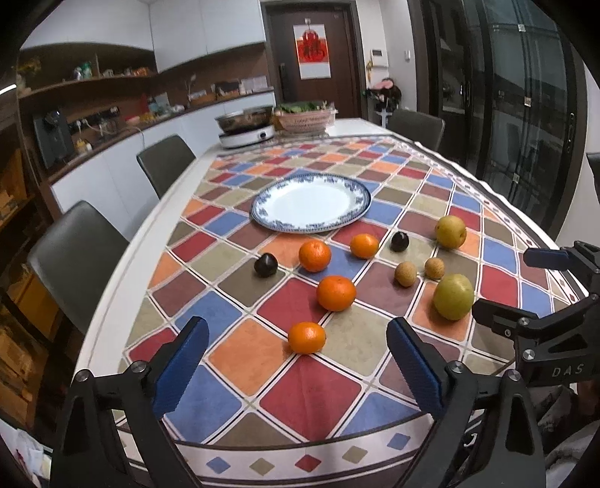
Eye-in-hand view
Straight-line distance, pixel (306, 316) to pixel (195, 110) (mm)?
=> approximately 2142 mm
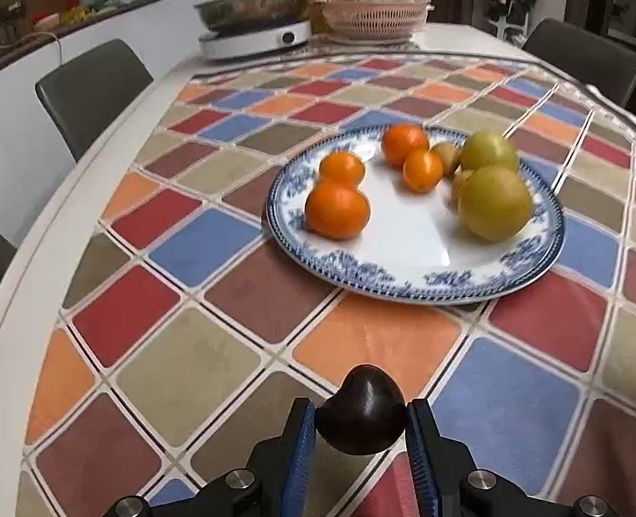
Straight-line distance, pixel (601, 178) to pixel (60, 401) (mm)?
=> approximately 490 mm
